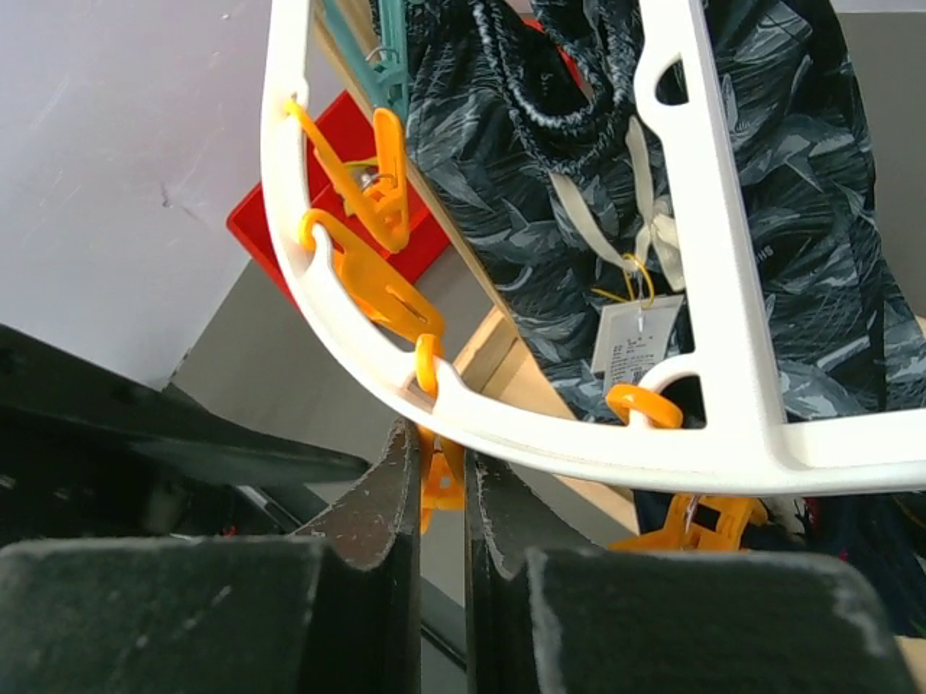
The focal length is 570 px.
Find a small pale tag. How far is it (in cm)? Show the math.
Pixel: (631, 343)
Opposite edges: (597, 333), (665, 348)
Span in the image = sqrt((665 - 597)**2 + (348 - 333)**2) = 70 px
Physical span ~ 4.9 cm
Distance = focal length * physical span / span in the image = 570 * 4.9 / 70 = 39.9 cm
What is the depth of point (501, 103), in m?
0.320
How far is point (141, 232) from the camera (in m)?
0.780
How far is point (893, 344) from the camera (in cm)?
38.5
